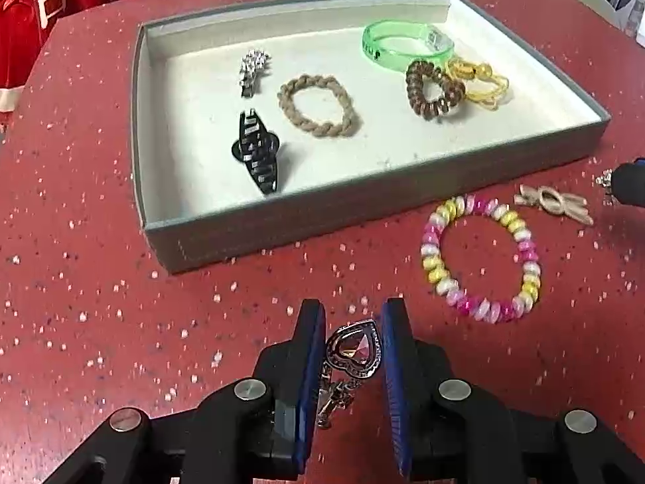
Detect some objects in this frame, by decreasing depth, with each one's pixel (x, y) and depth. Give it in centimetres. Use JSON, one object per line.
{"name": "green bracelet", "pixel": [383, 42], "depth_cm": 33.2}
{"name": "yellow hair tie", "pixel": [460, 69], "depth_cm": 29.8}
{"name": "brown beaded bracelet", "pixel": [454, 90], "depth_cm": 25.0}
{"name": "brown braided bracelet", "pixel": [349, 123], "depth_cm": 24.6}
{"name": "beige hair clip", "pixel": [557, 204], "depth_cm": 22.6}
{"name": "black hair claw clip", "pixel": [256, 147], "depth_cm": 20.5}

